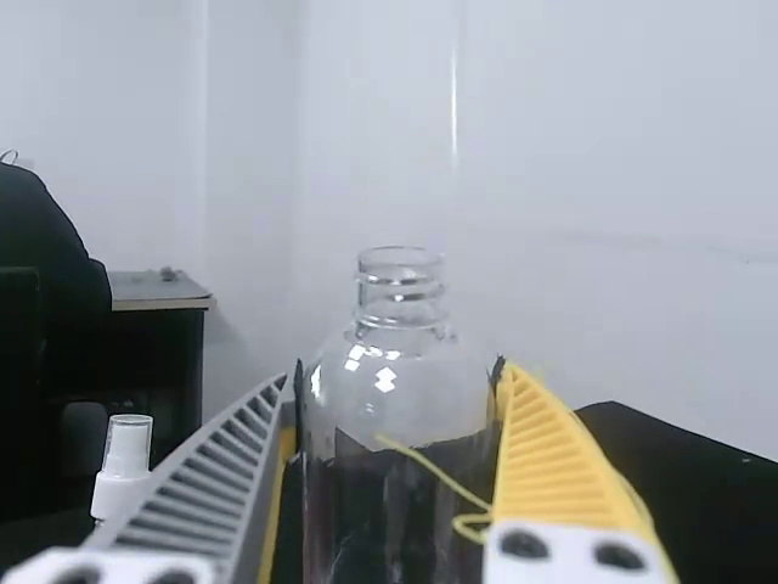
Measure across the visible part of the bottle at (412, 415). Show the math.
Actual size: about 4.1 cm
Opposite edges: (303, 415), (491, 415)
Size in the image = 491 - 303 = 188 px
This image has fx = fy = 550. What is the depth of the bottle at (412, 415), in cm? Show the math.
Distance from the camera = focal length * actual size / size in the image = 550 * 4.1 / 188 = 12.0 cm
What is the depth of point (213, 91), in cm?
169.2
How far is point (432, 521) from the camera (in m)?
0.112
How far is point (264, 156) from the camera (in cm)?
165.3
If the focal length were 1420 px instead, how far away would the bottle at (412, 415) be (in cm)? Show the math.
Distance from the camera = focal length * actual size / size in the image = 1420 * 4.1 / 188 = 31.0 cm
